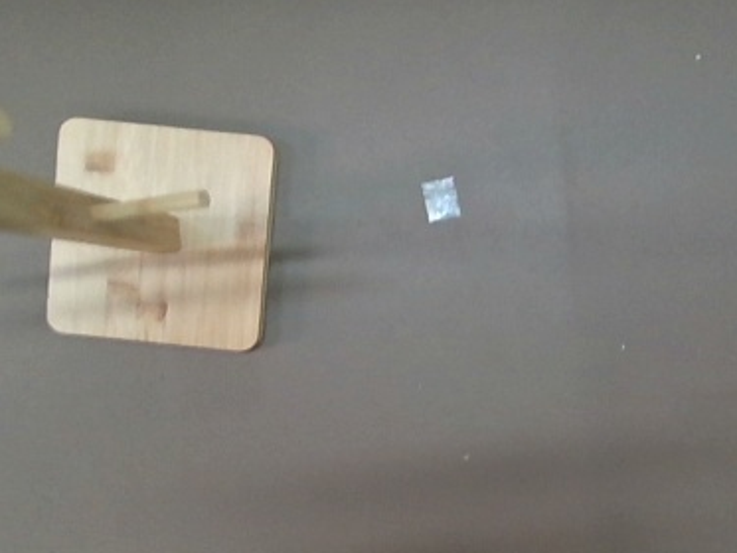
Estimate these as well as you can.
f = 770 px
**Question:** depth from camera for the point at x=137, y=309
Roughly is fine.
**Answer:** 600 mm

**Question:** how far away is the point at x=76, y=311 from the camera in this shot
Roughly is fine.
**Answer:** 609 mm

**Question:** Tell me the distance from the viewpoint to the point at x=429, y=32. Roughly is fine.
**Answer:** 584 mm

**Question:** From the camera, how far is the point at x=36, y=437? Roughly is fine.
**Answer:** 618 mm

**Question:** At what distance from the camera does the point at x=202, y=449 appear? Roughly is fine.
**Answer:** 598 mm

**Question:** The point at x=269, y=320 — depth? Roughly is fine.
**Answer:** 594 mm

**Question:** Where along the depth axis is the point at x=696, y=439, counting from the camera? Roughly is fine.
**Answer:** 541 mm

